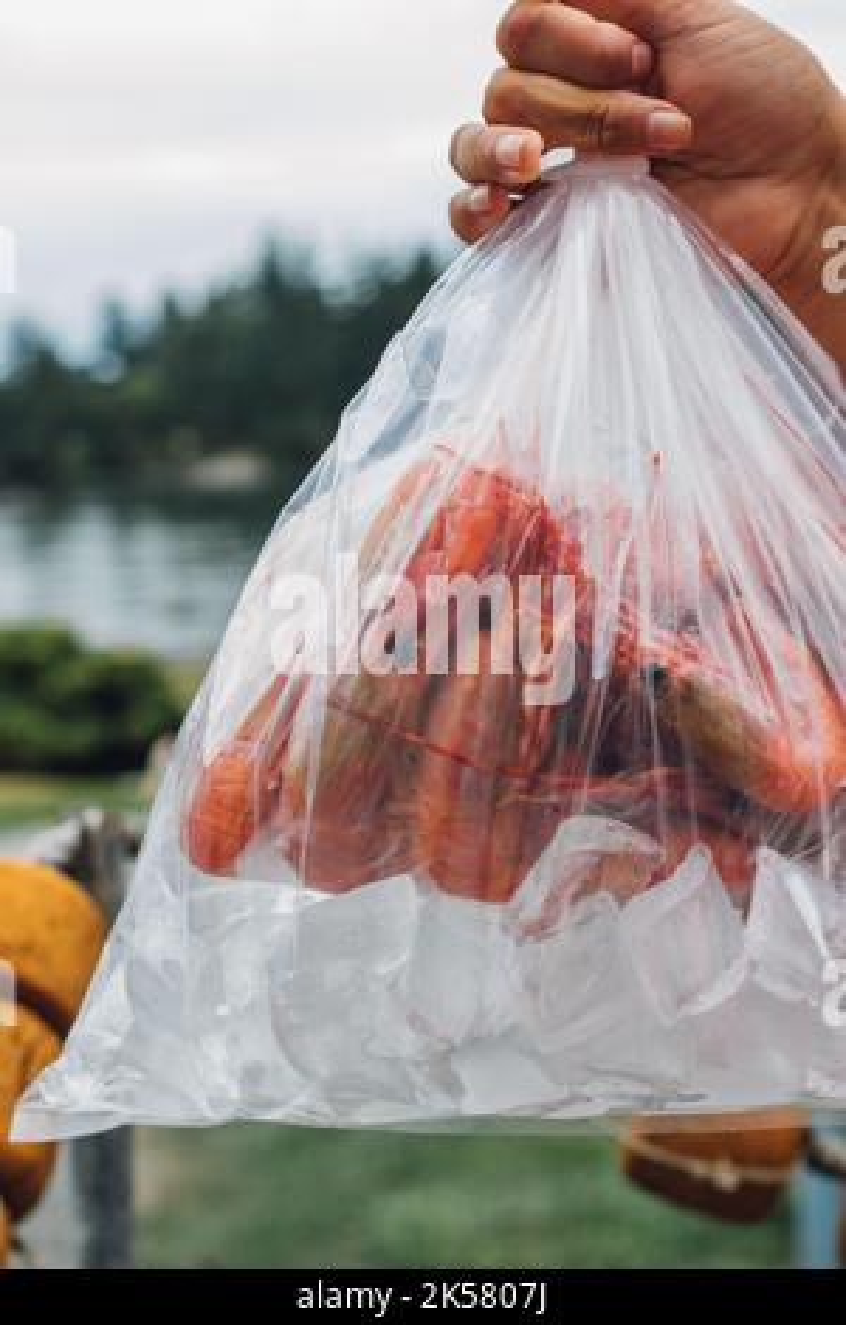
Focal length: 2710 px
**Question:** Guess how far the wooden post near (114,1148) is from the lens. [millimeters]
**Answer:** Approximately 2676 millimeters.

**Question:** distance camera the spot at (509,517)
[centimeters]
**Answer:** Approximately 191.7 centimeters.

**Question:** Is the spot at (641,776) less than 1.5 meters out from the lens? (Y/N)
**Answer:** N.

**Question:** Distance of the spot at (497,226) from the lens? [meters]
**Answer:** Approximately 2.100 meters.

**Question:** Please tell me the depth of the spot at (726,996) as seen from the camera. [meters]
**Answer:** Approximately 1.856 meters.

